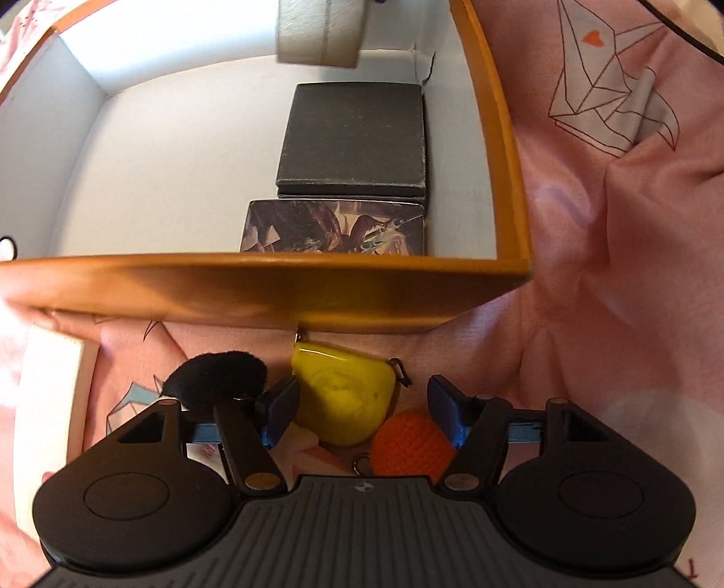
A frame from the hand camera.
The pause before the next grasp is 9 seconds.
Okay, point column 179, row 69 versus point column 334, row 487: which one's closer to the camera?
Comparing point column 179, row 69 and point column 334, row 487, the smaller distance from the camera belongs to point column 334, row 487.

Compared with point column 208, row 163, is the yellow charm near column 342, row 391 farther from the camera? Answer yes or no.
no

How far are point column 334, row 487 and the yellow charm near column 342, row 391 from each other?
A string stretched from point column 334, row 487 to the yellow charm near column 342, row 391 would measure 82 mm.

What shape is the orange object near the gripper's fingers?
The orange object looks round, like a ball.

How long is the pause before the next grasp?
The pause is 9 seconds.

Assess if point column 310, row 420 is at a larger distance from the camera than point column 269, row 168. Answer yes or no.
no

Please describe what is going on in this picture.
A black gripper with blue parts on its fingers is over a pink cloth printed with line-drawn paper birds. Near its fingers are a glossy yellow object, an orange object and a fuzzy black one. Beyond them is an open container with a pale inside and an orange-brown rim, holding a plain dark box and a picture-covered one.

